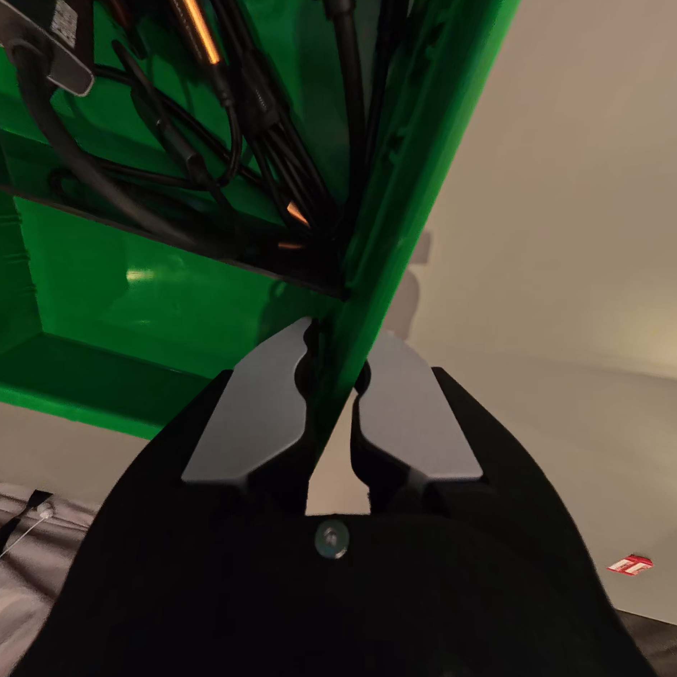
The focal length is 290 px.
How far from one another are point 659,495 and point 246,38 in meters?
0.439

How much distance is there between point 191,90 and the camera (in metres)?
0.135

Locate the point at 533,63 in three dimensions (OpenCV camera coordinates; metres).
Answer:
(0.085, -0.120, 0.127)

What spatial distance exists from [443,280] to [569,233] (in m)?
0.069

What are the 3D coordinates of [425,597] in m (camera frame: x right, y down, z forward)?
(0.013, 0.039, 0.044)

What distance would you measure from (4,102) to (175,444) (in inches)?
7.63

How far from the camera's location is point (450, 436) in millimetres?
73

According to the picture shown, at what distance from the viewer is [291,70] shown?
0.425 ft

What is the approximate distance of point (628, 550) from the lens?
1.005 feet

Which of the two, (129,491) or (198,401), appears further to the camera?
(198,401)

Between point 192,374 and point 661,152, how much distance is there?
11.82 inches

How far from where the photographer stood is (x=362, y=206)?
0.119 metres

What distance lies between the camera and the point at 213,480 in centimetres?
6.3

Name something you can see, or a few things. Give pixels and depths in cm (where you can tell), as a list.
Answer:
- pale table (551, 252): 16.5 cm
- small red tag (628, 565)
- green bin (159, 308): 19.5 cm
- grey hub (54, 58): 6.8 cm
- black strap (3, 540): 34.3 cm

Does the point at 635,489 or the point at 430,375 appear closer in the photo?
the point at 430,375

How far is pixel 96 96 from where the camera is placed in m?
0.138

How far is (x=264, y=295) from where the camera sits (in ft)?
0.615

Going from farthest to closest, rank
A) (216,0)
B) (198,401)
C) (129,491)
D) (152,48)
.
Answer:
(152,48)
(216,0)
(198,401)
(129,491)
